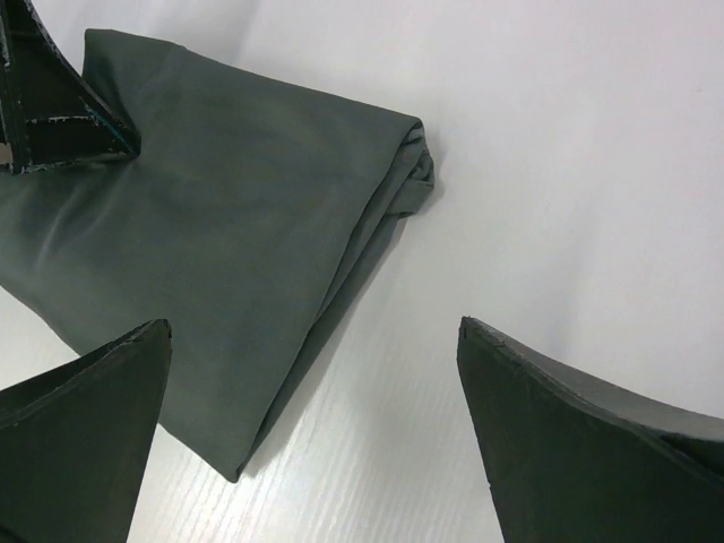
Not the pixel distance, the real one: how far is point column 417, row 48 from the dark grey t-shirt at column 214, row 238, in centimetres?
15.7

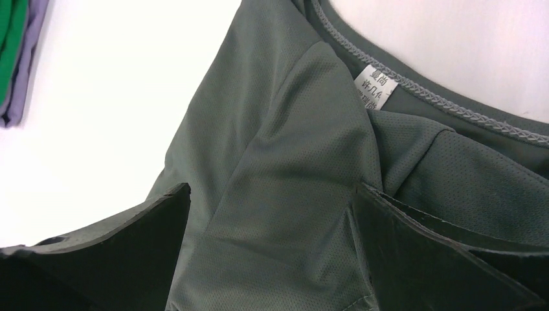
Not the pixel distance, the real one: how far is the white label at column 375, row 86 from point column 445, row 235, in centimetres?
9.5

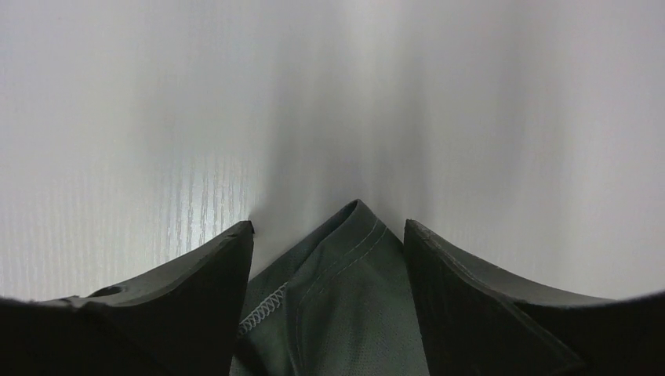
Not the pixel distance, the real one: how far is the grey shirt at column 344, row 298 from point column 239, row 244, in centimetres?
5.8

